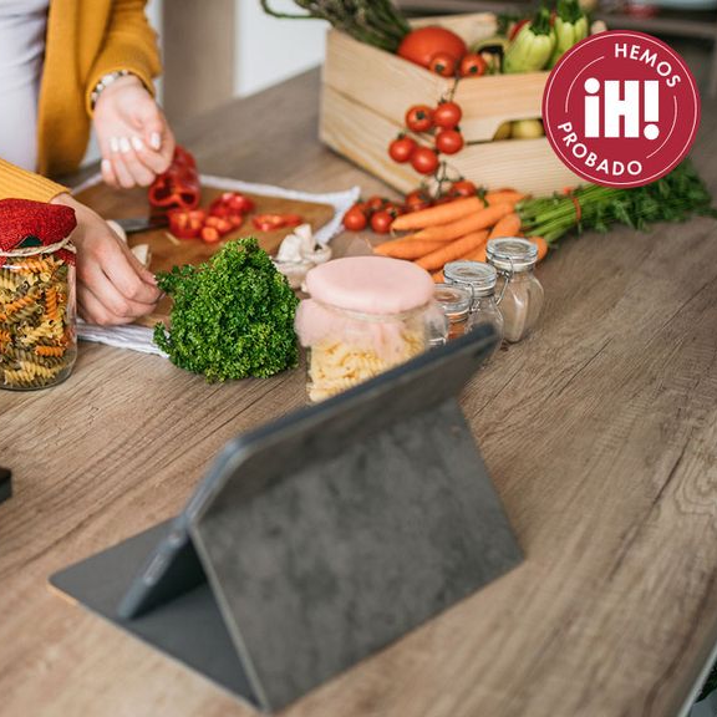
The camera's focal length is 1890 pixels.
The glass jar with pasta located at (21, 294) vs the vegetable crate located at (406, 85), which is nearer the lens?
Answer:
the glass jar with pasta
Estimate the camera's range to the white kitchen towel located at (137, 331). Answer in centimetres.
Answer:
roughly 185.2 cm
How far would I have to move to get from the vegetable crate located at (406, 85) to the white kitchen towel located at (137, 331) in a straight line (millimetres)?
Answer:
roughly 591 mm
